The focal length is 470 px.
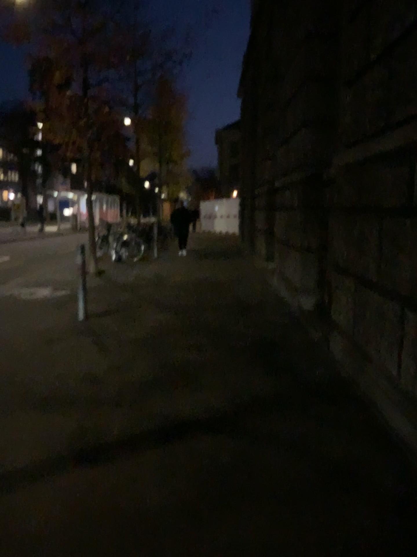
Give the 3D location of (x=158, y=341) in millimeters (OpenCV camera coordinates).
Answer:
(-491, 692, 4664)

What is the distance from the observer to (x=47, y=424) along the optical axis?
2906 millimetres

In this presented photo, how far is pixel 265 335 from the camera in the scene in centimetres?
484

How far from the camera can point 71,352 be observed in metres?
4.35

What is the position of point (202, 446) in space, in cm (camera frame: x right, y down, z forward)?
(-3, 97, 262)

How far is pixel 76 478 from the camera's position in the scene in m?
2.30

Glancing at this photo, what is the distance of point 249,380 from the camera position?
3.59m

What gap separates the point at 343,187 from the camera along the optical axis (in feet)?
12.8

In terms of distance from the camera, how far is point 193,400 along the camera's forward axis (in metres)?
3.23

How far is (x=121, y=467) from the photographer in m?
2.40

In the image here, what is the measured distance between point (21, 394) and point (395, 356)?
2598 millimetres

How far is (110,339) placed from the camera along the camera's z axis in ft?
15.6

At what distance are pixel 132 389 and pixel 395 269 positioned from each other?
6.56 ft

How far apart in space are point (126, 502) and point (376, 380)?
6.00ft

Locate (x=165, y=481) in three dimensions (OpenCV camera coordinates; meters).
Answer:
(-0.21, 1.02, 2.28)
